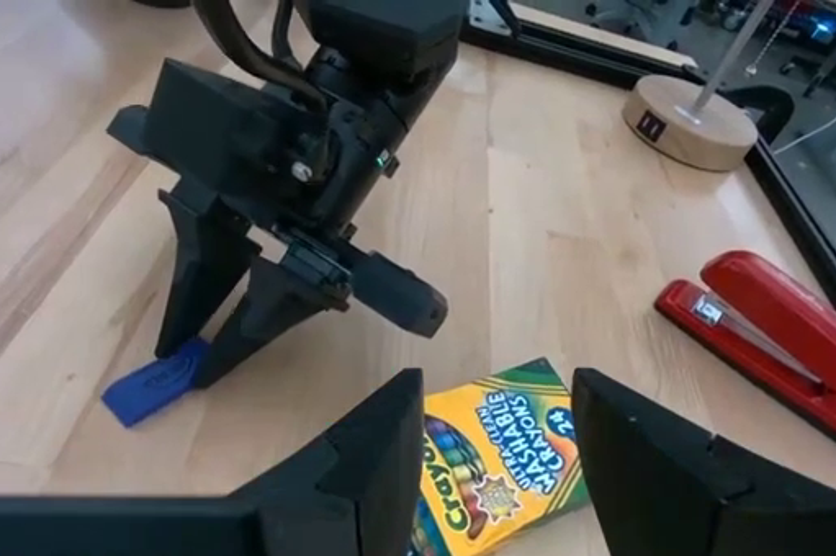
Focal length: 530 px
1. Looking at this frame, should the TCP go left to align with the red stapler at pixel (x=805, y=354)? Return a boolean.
False
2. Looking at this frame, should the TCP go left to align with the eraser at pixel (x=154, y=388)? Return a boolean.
True
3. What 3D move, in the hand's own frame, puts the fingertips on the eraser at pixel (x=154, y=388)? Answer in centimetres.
The TCP reaches the eraser at pixel (x=154, y=388) after a tool-frame translation of 14.5 cm to the left, 6.9 cm down and 11.6 cm forward.
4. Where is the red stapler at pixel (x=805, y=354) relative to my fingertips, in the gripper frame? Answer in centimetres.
Move the gripper 21.1 cm to the right, 9.2 cm down and 19.7 cm forward.
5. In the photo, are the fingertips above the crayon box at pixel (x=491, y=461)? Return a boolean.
True.
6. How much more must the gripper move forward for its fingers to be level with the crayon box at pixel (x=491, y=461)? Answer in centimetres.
10.1 cm or so.
